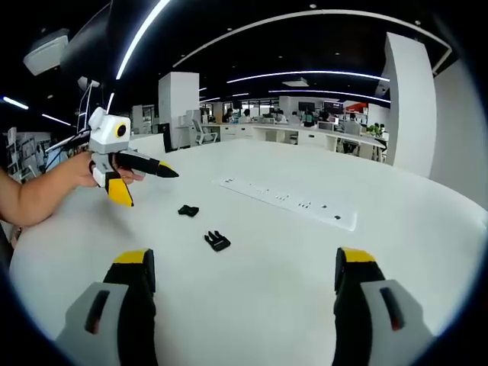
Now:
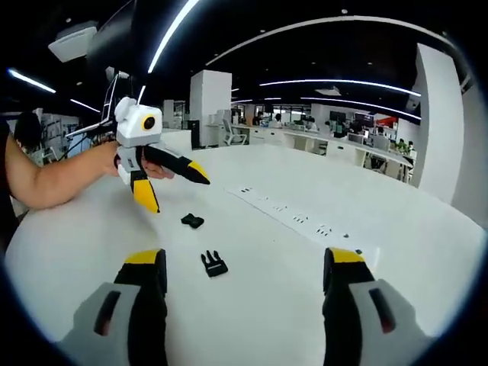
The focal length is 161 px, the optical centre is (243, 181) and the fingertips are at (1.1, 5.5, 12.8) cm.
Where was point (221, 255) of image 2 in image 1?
[221, 233]
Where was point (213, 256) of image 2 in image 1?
[215, 235]
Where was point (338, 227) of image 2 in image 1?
[316, 201]
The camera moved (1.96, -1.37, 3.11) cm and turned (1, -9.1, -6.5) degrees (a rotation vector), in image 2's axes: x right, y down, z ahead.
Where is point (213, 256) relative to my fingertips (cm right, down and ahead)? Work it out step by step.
Same point in image 1: (215, 235)
Lens distortion: small
Without the rotation = (215, 235) rotated by (-1, 9.1, 6.5) degrees = (235, 235)
Parallax in x = 235 − 213 = 22 px
Pixels from centre = 235 − 243 = -8 px
Depth = (focal length × move right − pixels from centre × move ahead) ÷ parallax = (161 × 1.96 − (-8) × 3.11) ÷ 22 = (315.56 − (-24.88)) ÷ 22 = 340.44 ÷ 22 = 15.5 cm
Right of the camera ≈ -3.2 cm
Down from the camera ≈ 7.9 cm
Offset = (right, down, depth) − fingertips = (-3.2, 7.9, 15.5) − (1.1, 5.5, 12.8) = (-4.3, 2.4, 2.7) cm
Between the fingers? no
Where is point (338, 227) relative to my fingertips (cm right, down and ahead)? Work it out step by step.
Same point in image 1: (316, 201)
Lens distortion: too large to triangulate
Estimated depth ≈ 20.2 cm
Right of the camera ≈ 14.1 cm
Down from the camera ≈ 6.8 cm
Offset = (right, down, depth) − fingertips = (14.1, 6.8, 20.2) − (1.1, 5.5, 12.8) = (13.0, 1.3, 7.4) cm
Between the fingers? no
